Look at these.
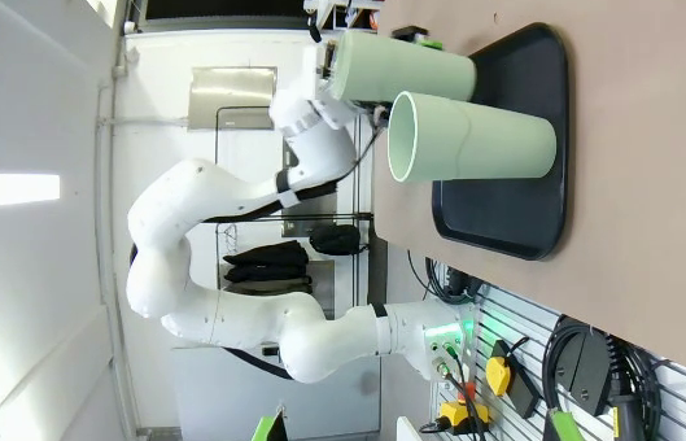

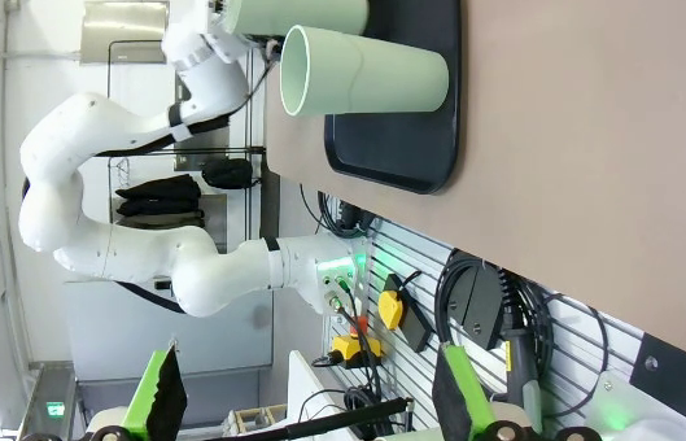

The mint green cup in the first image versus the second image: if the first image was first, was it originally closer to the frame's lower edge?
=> Yes.
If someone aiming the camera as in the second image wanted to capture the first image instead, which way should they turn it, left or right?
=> Left.
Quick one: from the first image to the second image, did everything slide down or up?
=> Up.
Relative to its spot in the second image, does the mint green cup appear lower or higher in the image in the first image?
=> Lower.
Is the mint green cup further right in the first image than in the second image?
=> Yes.
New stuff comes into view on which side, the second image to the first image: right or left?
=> Left.
